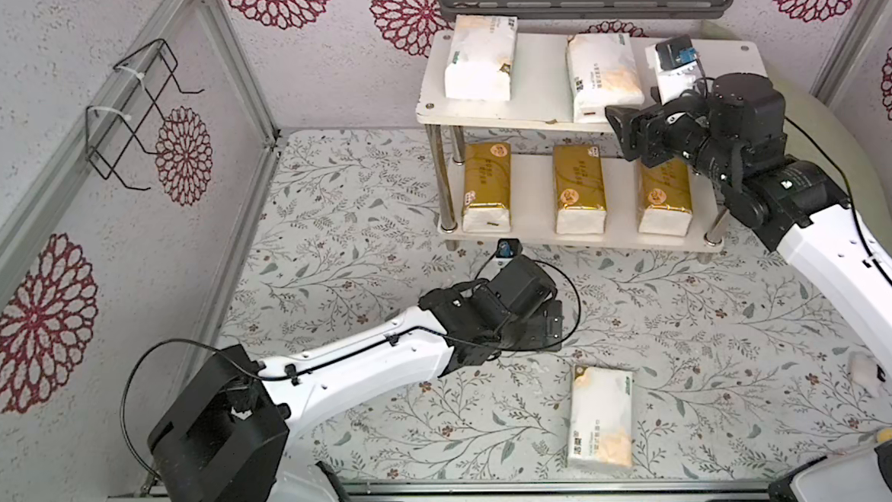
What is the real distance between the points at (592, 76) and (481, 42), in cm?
16.9
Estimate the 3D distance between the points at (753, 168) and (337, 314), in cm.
71.1
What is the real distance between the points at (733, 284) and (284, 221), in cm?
84.2
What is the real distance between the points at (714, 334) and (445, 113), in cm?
57.7
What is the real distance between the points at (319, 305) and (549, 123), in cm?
52.4
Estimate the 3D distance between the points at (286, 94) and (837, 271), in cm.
108.3
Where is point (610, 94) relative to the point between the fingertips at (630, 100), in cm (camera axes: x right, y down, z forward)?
-2.9, -0.5, -2.0
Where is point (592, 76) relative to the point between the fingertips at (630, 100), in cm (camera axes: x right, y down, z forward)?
-5.1, -3.1, -0.7
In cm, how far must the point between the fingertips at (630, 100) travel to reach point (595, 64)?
6.7
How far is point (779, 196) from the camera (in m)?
0.521
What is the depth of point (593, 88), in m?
0.729
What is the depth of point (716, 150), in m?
0.599
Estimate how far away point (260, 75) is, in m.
1.172
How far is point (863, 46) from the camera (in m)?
1.081
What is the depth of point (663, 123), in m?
0.650
